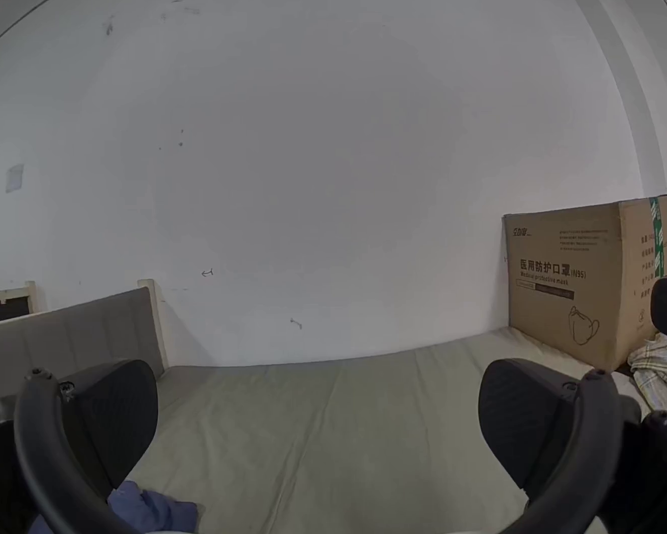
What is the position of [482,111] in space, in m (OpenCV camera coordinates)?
(0.671, -0.655, 1.025)

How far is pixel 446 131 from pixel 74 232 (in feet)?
5.823

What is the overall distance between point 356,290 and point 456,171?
625 mm

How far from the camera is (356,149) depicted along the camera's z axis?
1.027 meters

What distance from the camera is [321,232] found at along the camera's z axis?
105.5cm

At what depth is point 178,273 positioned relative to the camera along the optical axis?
104.9 cm

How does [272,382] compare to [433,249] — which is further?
[433,249]

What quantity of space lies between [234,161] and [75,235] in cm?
90.4

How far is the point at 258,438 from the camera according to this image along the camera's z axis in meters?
0.627

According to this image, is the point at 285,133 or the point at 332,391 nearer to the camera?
the point at 332,391

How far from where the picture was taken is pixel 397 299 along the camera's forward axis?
1.094 metres

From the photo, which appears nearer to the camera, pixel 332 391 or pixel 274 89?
pixel 332 391

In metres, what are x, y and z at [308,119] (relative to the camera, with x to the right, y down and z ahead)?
(-0.096, -0.567, 1.007)

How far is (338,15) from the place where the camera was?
0.953 meters

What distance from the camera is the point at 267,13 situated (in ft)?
3.081

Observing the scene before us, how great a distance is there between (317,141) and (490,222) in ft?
2.577

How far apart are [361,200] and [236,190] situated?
0.479 meters

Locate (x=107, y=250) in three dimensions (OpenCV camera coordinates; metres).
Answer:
(-1.006, -0.035, 1.024)

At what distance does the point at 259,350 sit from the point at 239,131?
869 mm

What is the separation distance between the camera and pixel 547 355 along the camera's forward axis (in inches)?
31.15

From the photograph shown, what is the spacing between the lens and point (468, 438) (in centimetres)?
53.8
